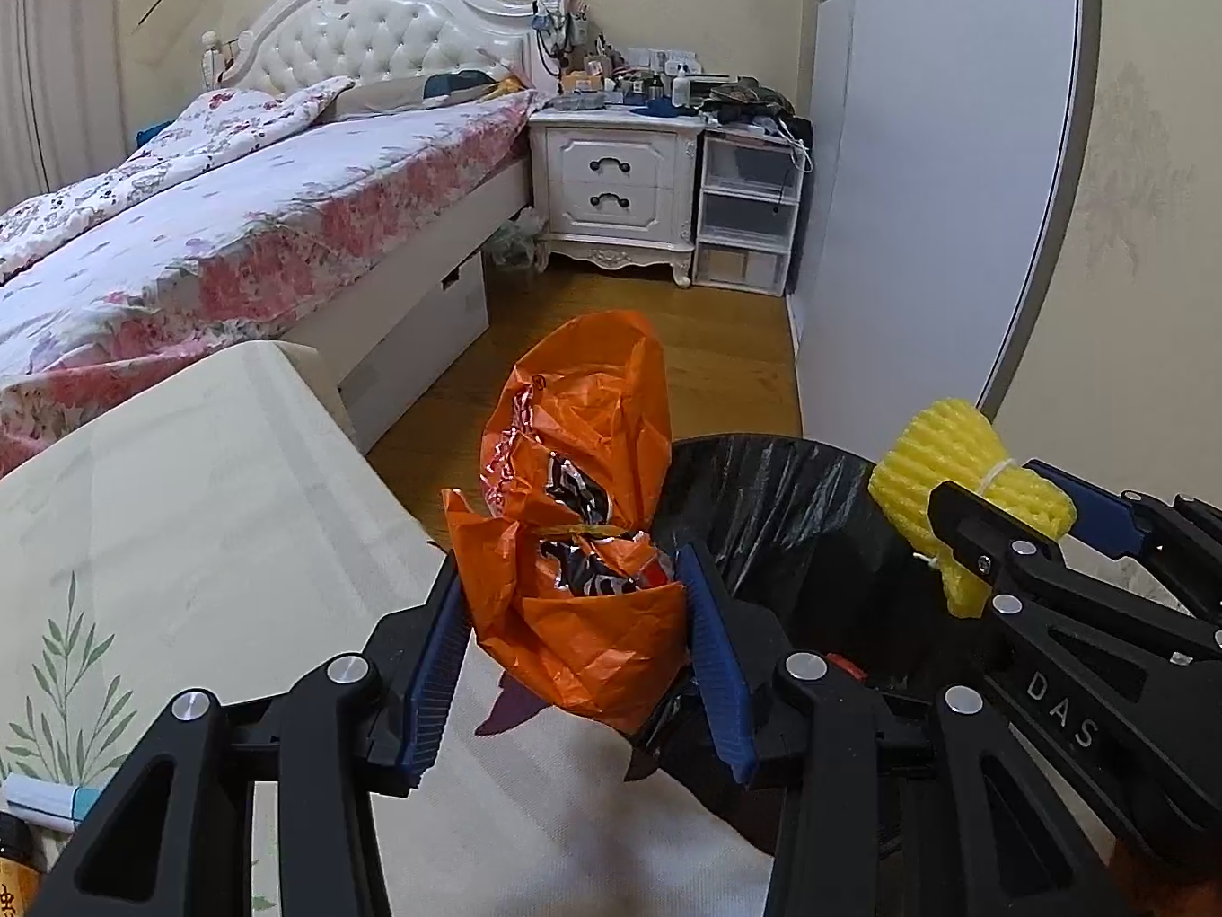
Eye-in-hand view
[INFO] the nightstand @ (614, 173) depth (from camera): 158.3 cm
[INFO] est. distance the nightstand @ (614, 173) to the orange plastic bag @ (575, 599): 169.8 cm
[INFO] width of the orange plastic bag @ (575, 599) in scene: 4.0 cm
